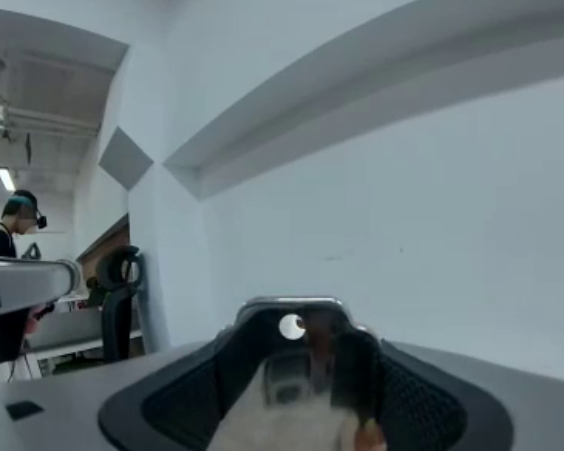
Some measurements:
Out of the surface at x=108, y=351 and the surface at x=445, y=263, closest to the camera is the surface at x=445, y=263.
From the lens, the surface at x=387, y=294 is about 48.9 centimeters away.
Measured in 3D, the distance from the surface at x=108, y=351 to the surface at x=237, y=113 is 85.9 centimeters.
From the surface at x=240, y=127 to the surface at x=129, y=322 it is 79.5 centimeters.
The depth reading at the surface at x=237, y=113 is 63.9 centimeters.
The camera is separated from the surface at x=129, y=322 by 74.5 centimeters.
